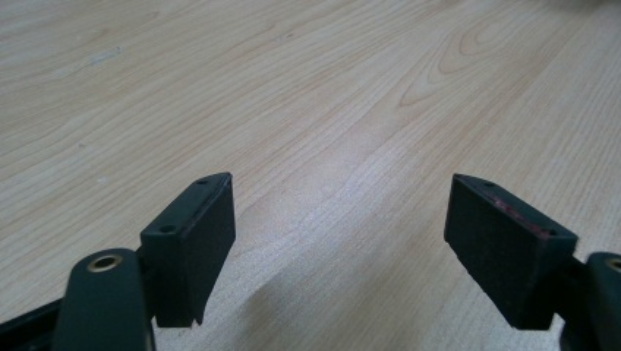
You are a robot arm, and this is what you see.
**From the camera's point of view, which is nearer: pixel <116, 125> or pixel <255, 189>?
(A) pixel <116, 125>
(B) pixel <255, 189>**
B

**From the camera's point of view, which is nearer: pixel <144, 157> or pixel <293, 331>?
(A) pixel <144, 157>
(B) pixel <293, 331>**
B

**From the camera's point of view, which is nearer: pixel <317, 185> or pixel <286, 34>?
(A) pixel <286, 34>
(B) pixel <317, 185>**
B

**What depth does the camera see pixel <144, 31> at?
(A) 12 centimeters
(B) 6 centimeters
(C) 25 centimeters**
C

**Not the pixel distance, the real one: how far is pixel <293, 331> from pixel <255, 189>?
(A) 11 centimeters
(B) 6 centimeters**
B

